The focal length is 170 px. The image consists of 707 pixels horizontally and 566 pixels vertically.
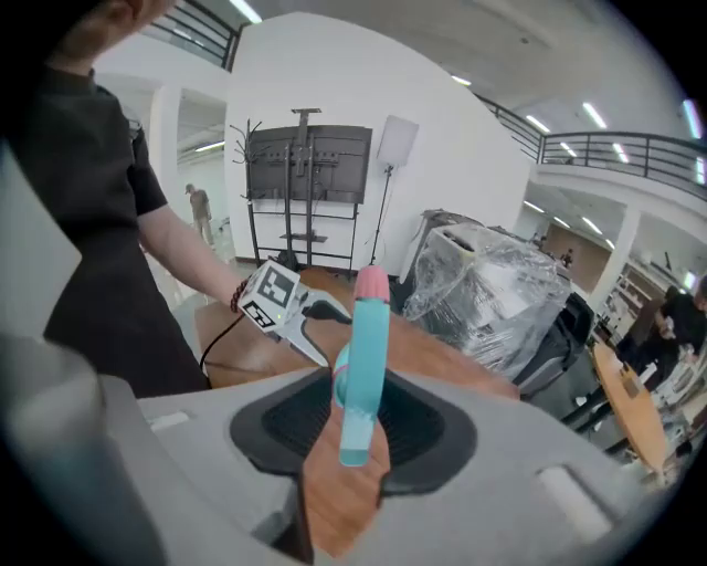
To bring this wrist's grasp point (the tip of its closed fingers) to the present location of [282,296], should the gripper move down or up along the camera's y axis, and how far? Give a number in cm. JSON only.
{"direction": "up", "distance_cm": 3.4}

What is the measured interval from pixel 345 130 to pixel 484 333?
172.7 centimetres

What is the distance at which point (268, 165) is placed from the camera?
48.32 inches

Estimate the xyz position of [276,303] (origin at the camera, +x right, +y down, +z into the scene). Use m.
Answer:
(-0.113, 0.028, 0.225)

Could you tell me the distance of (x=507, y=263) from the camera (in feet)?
1.392

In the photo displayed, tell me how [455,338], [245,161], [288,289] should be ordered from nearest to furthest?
[288,289], [455,338], [245,161]

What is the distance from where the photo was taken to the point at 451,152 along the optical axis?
1.237 m

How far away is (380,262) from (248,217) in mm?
1696

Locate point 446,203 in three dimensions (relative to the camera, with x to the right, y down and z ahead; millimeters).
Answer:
(944, -829, 1506)

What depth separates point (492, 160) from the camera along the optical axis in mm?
1240

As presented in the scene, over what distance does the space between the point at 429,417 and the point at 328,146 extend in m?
1.698

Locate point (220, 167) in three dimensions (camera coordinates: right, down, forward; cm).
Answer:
(-280.6, -241.8, 246.4)

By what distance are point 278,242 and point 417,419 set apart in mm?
2044

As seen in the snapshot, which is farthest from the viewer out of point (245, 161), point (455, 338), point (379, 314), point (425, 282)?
point (245, 161)

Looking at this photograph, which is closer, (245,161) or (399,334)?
(399,334)

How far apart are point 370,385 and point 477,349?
71.0cm

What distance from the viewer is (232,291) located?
0.850 feet

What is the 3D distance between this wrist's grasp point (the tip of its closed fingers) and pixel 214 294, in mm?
295

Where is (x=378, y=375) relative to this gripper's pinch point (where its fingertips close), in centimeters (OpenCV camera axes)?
(1.9, -0.4, -2.5)

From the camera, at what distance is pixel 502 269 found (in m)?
0.425

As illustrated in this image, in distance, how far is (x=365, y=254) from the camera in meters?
1.820

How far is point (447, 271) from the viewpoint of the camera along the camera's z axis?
22.28 inches

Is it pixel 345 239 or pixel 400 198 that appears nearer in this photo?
pixel 400 198

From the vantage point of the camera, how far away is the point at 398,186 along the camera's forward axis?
4.693 feet

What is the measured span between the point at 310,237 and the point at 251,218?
2.001 feet

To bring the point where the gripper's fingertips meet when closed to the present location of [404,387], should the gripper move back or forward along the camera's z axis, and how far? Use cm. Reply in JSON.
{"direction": "back", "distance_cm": 3.2}

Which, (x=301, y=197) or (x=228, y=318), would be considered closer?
(x=228, y=318)
